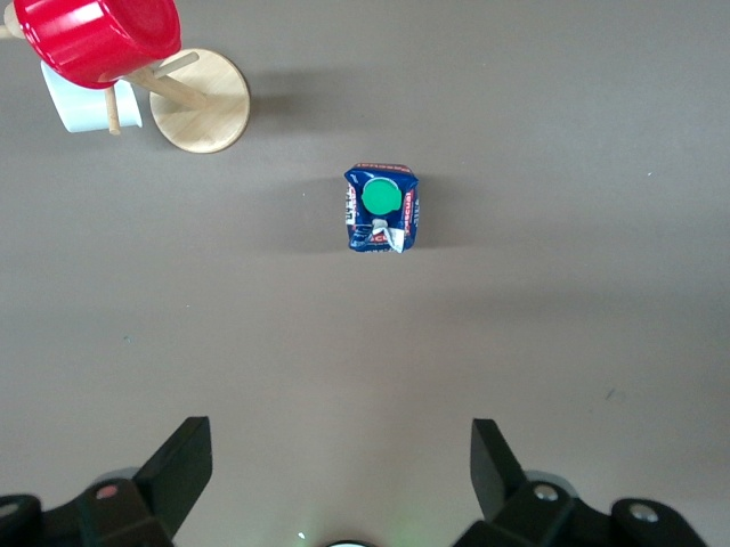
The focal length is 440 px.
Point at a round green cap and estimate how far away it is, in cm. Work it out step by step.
Pixel: (381, 193)
Edge pixels: (362, 196), (402, 196)
Apparent size = 402 - 362 = 40 px
Physical size ≈ 3.5 cm
Depth = focal length * physical size / apparent size = 440 * 3.5 / 40 = 38.5 cm
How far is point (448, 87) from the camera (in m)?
0.549
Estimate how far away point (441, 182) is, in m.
0.575
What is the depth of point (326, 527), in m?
0.692
